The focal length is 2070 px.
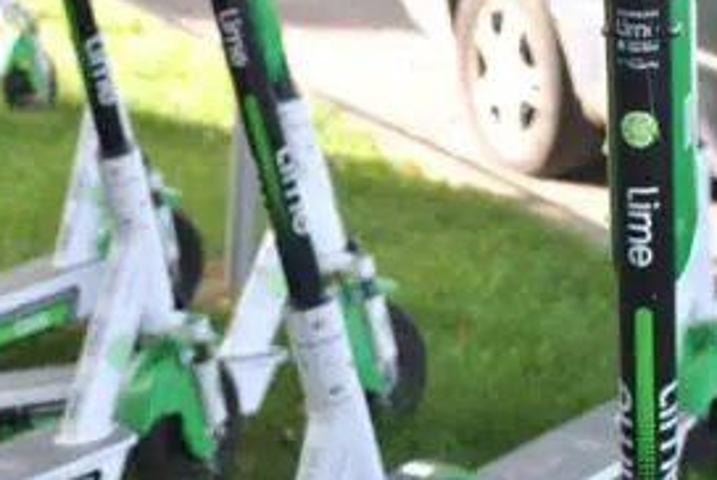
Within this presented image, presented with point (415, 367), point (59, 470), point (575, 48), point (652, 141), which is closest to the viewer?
point (652, 141)

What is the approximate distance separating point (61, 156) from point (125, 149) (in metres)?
3.00

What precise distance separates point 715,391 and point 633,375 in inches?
80.9

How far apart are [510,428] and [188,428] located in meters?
0.96

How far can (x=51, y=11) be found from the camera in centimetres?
966

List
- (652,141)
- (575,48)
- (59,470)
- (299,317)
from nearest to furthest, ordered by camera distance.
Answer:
(652,141), (299,317), (59,470), (575,48)

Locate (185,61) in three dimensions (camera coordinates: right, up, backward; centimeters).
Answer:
(-73, 76, -879)

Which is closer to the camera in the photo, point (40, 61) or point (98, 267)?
point (98, 267)

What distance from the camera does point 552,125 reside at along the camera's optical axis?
7085mm

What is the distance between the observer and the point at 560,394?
539 centimetres

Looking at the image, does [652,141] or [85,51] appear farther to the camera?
[85,51]

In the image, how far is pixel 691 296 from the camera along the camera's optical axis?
4688 mm

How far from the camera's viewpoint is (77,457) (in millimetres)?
4322

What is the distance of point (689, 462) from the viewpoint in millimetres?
4871

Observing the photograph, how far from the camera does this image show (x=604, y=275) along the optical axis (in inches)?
247

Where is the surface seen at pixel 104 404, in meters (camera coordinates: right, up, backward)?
(-0.54, -0.35, -4.41)

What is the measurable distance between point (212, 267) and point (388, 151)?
1419 mm

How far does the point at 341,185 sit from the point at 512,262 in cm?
94

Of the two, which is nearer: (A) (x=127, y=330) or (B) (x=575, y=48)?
(A) (x=127, y=330)

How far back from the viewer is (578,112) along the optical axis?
277 inches

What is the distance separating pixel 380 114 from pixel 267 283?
347cm

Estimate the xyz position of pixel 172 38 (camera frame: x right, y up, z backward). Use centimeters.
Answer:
(-83, 90, -924)

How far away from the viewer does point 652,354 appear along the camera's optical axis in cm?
271
